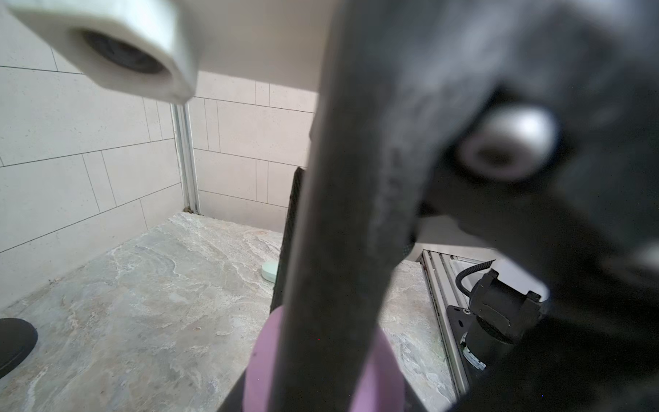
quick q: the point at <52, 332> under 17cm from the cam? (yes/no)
No.
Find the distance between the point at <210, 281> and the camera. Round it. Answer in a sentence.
The point at <210, 281> sits about 48cm away.
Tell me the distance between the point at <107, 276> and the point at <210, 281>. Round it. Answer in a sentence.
They're about 19cm apart.
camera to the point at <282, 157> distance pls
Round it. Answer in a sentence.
Its depth is about 69cm.
